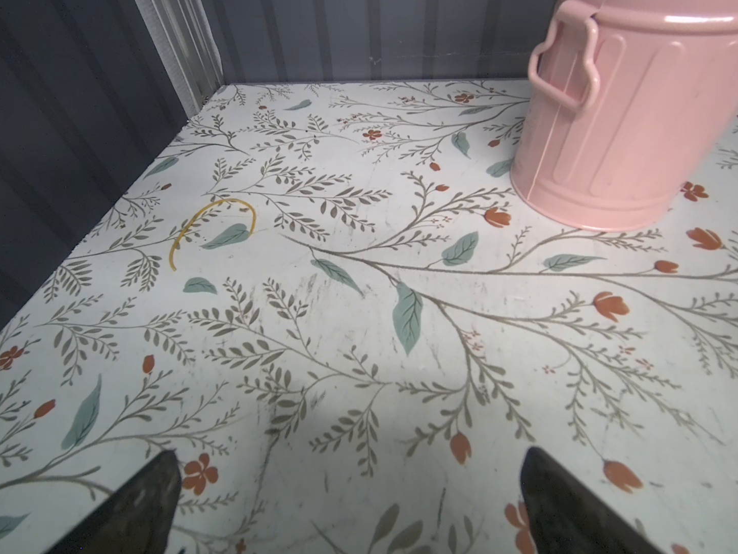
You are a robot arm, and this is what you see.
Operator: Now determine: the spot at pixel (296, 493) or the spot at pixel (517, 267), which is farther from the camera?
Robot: The spot at pixel (517, 267) lies farther out.
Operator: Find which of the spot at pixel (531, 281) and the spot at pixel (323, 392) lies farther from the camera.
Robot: It's the spot at pixel (531, 281).
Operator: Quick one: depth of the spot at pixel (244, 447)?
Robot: 15 centimetres from the camera.
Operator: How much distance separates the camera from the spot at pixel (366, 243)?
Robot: The depth is 21 centimetres.
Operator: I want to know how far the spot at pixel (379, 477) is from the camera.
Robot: I'd say 14 centimetres.
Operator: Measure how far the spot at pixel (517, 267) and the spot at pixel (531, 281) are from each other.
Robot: Looks like 1 centimetre.
